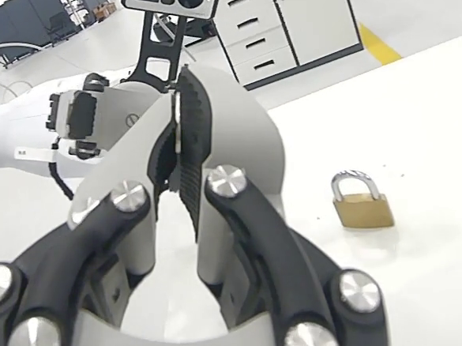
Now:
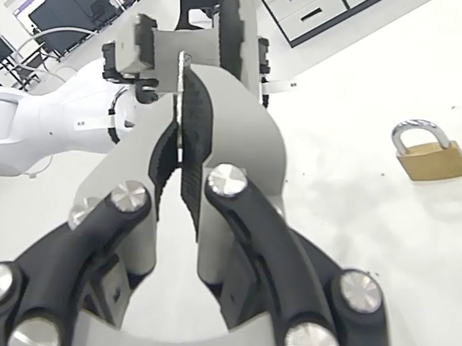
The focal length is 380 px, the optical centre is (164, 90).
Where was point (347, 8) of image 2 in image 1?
[297, 64]
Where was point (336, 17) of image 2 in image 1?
[287, 71]
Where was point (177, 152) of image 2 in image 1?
moved
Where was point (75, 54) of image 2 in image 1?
[25, 63]
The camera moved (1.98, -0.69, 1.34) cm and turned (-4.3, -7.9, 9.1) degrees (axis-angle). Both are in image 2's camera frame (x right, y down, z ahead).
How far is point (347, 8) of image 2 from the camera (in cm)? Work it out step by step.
In image 1: (297, 64)
Lens distortion: small
Without the rotation = (297, 64) rotated by (4.3, 7.9, -9.1) degrees = (352, 6)
Disparity in x = 352 - 347 = 5 px, too small to triangulate
Depth by eye: about 207.7 cm
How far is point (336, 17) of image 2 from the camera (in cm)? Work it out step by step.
In image 1: (287, 71)
Lens distortion: small
Without the rotation = (287, 71) rotated by (4.3, 7.9, -9.1) degrees = (342, 16)
Disparity in x = 342 - 336 = 6 px, too small to triangulate
Depth by eye: about 211.5 cm
